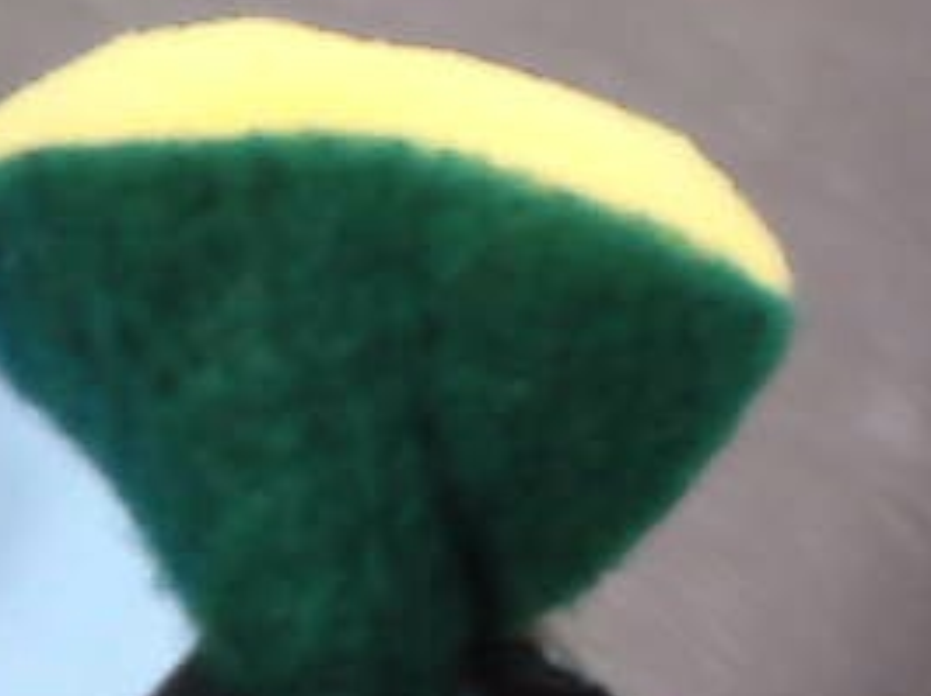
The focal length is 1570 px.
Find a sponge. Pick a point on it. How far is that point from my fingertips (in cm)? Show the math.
Where the fingertips would meet: pixel (372, 572), depth: about 13.4 cm
Sponge: pixel (397, 323), depth: about 9.5 cm
Forward = object depth - fingertip depth = 9.5 - 13.4 = -3.9 cm
Right of the fingertips: about 0.2 cm
Down from the fingertips: about -2.3 cm
Total distance = sqrt(forward^2 + right^2 + down^2) = sqrt((-3.9)^2 + 0.2^2 + (-2.3)^2) = 4.5 cm
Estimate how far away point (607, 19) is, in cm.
62.1
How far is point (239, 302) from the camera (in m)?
0.09
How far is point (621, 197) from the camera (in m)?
0.10
